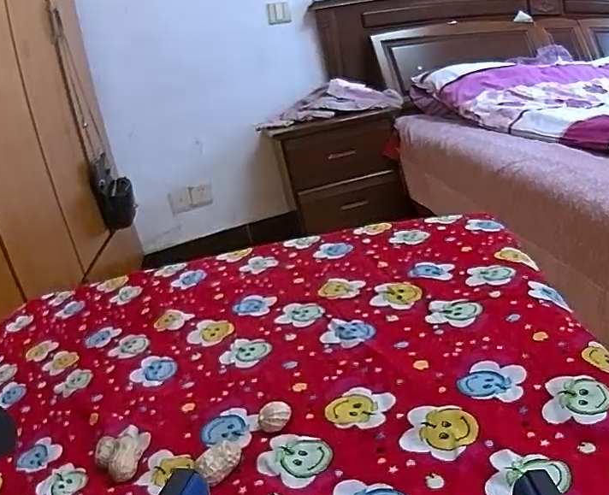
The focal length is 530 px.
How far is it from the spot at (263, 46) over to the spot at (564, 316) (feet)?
About 6 ft.
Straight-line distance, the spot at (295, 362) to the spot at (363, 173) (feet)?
About 5 ft.
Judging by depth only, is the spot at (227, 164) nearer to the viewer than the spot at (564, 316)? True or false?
False.
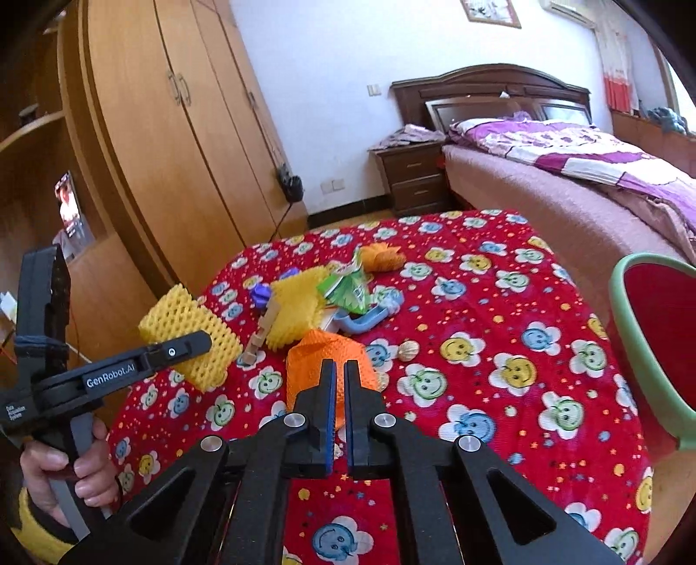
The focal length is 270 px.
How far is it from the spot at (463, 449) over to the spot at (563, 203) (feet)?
About 3 ft.
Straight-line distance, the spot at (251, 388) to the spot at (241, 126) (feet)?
About 4 ft.
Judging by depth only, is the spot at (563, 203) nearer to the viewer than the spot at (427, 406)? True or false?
False.
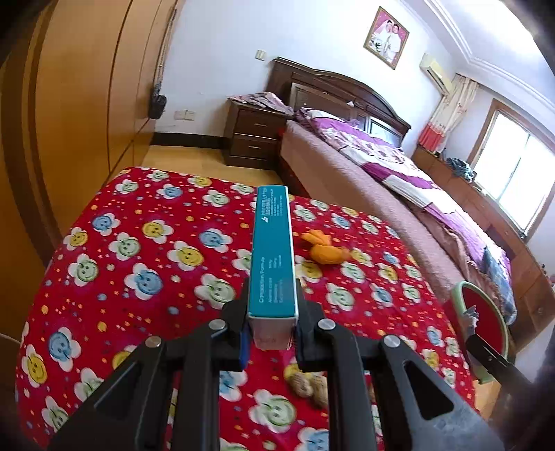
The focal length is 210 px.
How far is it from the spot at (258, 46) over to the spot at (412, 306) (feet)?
About 6 ft.
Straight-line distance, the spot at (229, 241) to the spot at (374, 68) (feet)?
About 8 ft.
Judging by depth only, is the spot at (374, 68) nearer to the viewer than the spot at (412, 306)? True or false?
False.
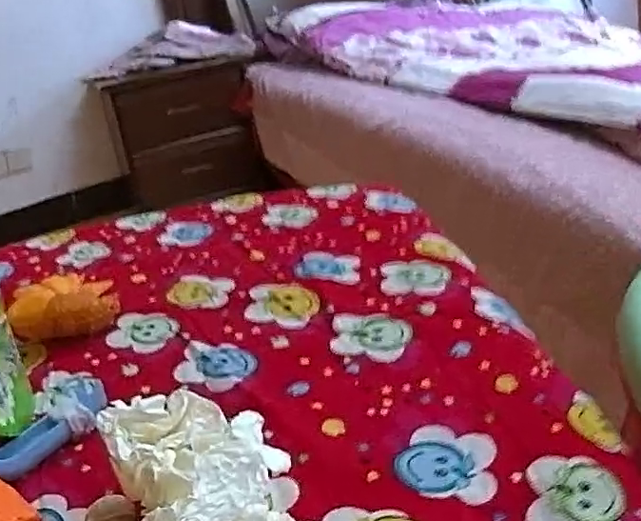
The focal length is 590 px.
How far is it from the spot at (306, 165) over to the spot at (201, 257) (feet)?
About 4 ft.
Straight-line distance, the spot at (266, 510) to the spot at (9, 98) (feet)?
About 6 ft.
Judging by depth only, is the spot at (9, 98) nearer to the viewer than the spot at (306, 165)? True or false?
False.
